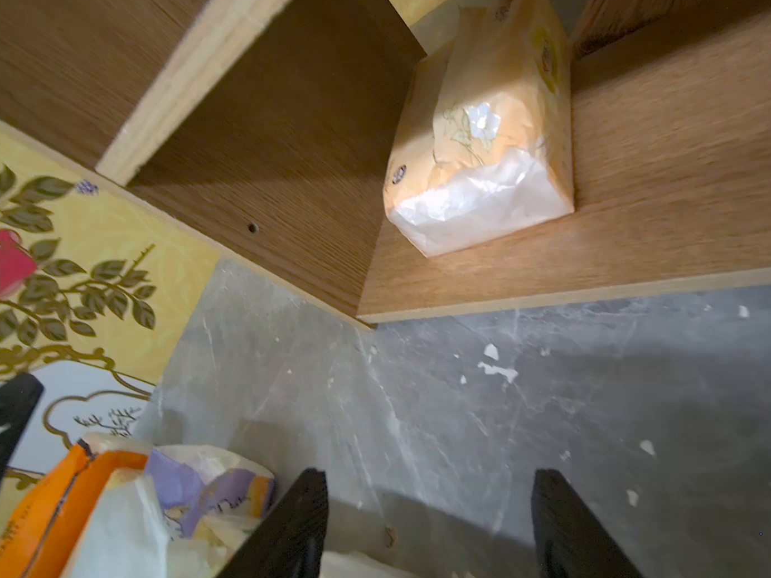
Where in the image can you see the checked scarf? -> not found
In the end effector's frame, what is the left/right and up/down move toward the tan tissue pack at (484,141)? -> 2.5 centimeters right / 6.3 centimeters up
